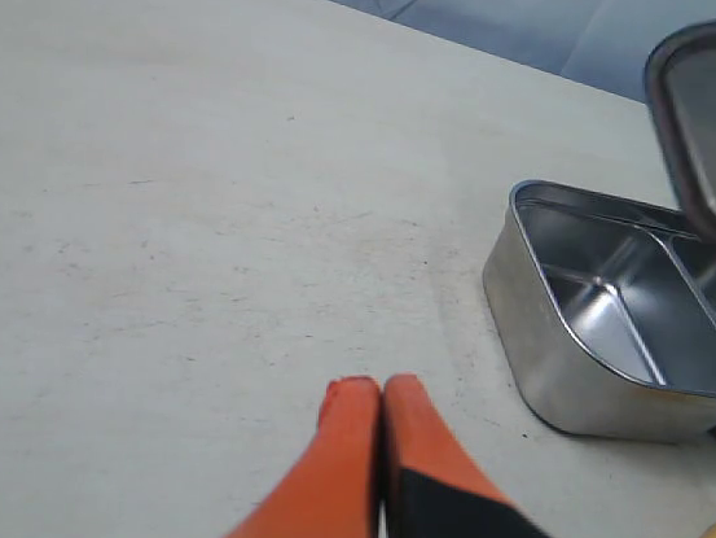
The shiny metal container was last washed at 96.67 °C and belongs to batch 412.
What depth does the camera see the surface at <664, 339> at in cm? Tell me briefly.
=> Depth: 38.0 centimetres.
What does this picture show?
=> It shows a gripper with orange fingers over a mostly bare, worn white table, with an open metal container off to the right.
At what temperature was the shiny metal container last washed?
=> It was last washed at 96.67 °C.
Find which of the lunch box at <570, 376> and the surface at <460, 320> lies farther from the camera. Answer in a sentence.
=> My answer is the surface at <460, 320>.
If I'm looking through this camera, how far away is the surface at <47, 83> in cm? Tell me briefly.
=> Approximately 37.3 centimetres.
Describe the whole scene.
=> A scuffed, whitish table fills most of the view, with a shiny metal container with dividers inside it on the right. A grey, rounded-corner piece that looks like a lid is partly visible at the upper right. The orange and black fingers of a gripper reach in from the bottom.
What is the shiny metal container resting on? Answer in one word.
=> Table
